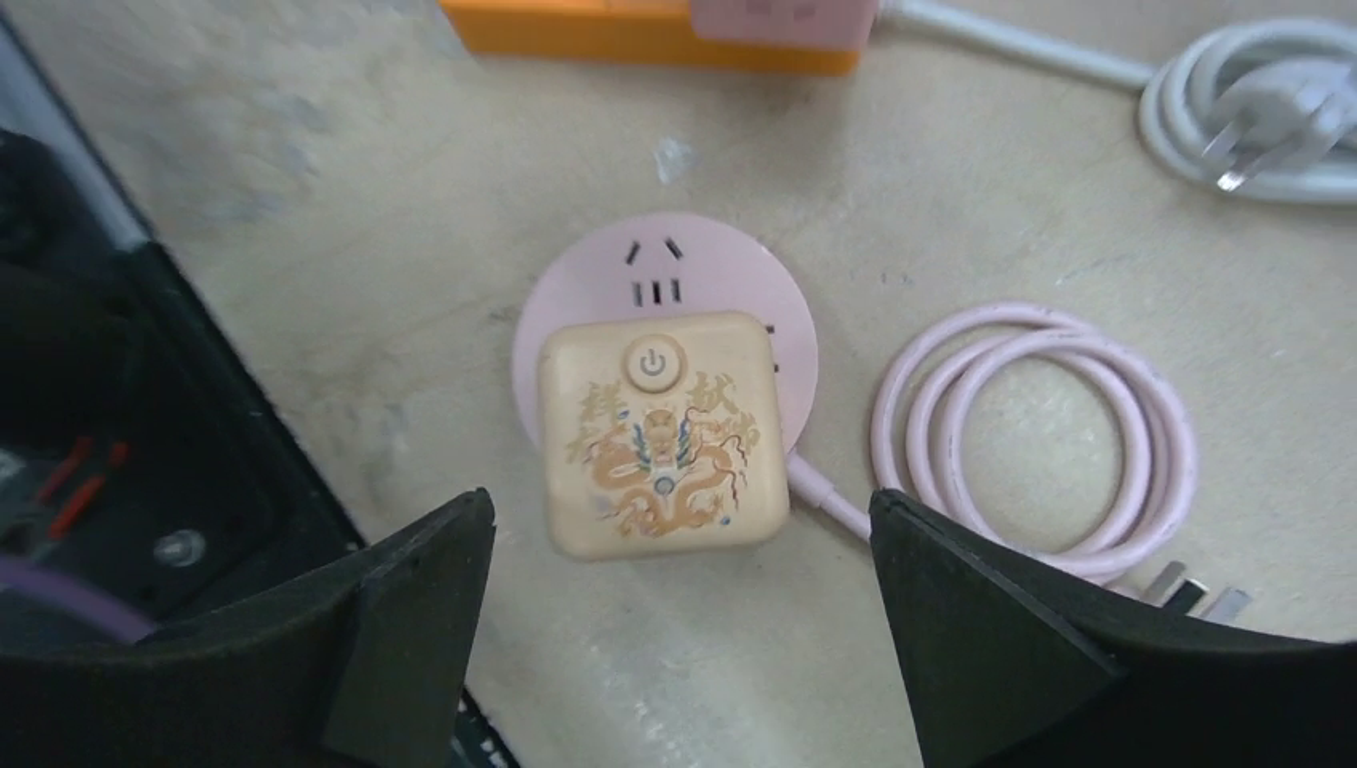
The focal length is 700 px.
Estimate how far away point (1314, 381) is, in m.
0.24
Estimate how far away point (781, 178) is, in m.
0.26
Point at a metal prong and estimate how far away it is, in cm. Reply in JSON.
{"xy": [1231, 600], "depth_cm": 20.6}
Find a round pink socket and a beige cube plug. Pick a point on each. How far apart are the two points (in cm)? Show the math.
Round pink socket: pixel (666, 264), depth ~ 22.9 cm
Beige cube plug: pixel (656, 388), depth ~ 16.2 cm
Gap across the image ~ 4.1 cm
Depth gap = 22.9 - 16.2 = 6.7 cm
Straight-line distance = sqrt(gap across the image**2 + depth gap**2) = sqrt(4.1**2 + 6.7**2) = 7.9 cm
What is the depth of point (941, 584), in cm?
11.0
